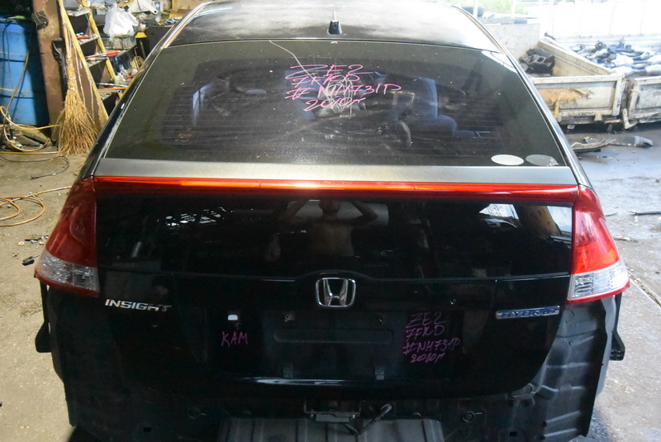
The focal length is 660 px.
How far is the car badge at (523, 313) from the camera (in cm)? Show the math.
Edge pixels: (494, 315), (560, 310)
True size ≈ 15.1 cm
Apparent size = √((560 - 494)² + (315 - 310)²) = 66 px
Distance = focal length × true size / apparent size = 660 × 15.1 / 66 = 151.0 cm
